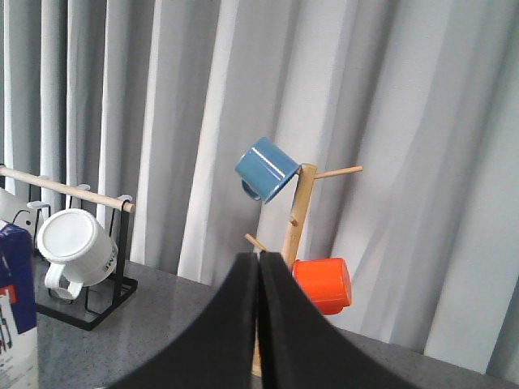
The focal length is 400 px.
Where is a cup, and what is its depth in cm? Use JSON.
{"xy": [78, 247], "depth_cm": 51.6}
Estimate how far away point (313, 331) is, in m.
0.07
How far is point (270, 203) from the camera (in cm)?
68.7
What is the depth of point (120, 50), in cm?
68.0
